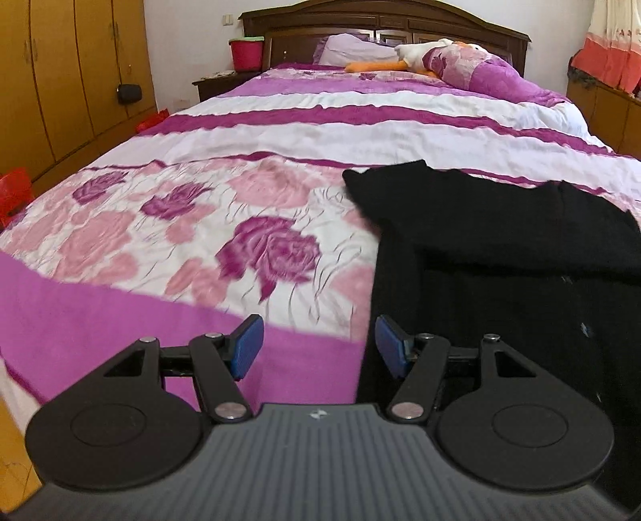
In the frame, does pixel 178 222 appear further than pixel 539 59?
No

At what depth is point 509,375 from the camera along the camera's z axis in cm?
7.4

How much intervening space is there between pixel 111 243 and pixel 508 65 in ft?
4.65

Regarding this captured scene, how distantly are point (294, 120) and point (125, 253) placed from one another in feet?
1.54

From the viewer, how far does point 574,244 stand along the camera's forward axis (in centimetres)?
23.7

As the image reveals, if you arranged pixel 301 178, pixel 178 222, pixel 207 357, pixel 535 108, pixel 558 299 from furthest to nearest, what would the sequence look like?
pixel 535 108 → pixel 301 178 → pixel 178 222 → pixel 558 299 → pixel 207 357

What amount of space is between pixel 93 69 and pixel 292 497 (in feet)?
7.88

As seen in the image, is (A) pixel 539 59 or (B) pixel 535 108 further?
(A) pixel 539 59

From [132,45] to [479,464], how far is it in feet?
9.11

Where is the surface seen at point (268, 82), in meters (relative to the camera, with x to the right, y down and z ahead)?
(-0.240, -0.781, 1.214)

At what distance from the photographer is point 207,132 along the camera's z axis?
577mm

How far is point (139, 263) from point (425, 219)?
0.28m

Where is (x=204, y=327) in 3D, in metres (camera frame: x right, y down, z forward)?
(-0.082, 0.054, 0.197)

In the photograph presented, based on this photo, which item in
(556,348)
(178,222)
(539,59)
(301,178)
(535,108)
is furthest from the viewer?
(539,59)

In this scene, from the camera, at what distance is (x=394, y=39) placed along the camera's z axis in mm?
1619

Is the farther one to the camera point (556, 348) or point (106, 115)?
point (106, 115)

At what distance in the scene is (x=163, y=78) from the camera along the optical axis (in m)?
2.01

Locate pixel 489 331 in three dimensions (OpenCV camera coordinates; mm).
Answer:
(117, 55, 178)

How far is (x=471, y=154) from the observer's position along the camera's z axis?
41.4 cm

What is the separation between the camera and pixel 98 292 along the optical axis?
22.1cm

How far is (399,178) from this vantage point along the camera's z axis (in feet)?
1.13

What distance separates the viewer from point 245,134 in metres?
0.52

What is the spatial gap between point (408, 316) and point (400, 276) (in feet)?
0.12
